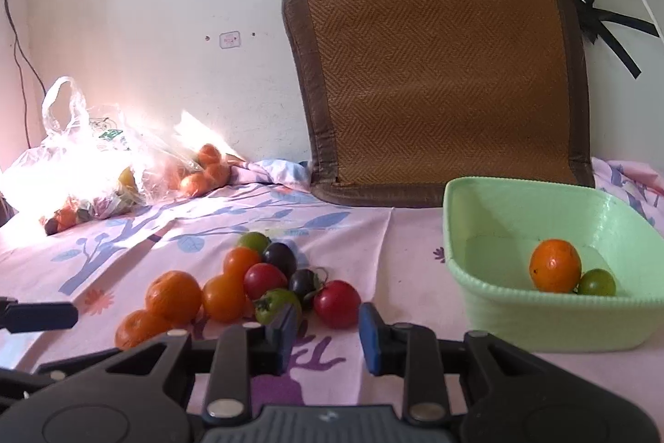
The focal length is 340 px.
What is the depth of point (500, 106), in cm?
36.5
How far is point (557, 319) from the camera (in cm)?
13.9
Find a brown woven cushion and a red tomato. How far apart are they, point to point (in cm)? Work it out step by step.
Brown woven cushion: at (439, 61), depth ≈ 36.7 cm
Red tomato: at (337, 303), depth ≈ 19.7 cm
Difference in the image plane ≈ 28.2 cm
Depth difference = 36.7 - 19.7 = 17.0 cm
Distance = √(difference in the image plane² + depth difference²) = √(28.2² + 17.0²) = 32.9 cm
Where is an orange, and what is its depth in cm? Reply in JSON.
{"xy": [556, 259], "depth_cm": 18.3}
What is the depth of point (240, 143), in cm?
50.7
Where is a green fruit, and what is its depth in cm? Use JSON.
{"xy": [597, 282], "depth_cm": 16.6}
